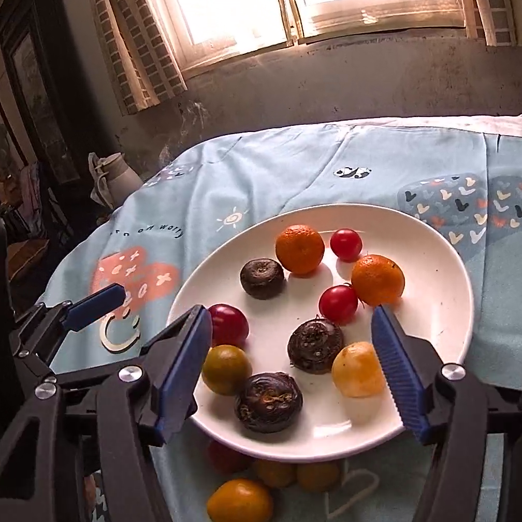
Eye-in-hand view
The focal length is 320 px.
<question>need width of the red fruit at pixel (345, 243)
(in centimeters) Leave out the unit.</question>
<answer>3.0</answer>
<question>Hey, which is nearer the camera, the white plate or the red fruit at pixel (345, 243)?</question>
<answer>white plate</answer>
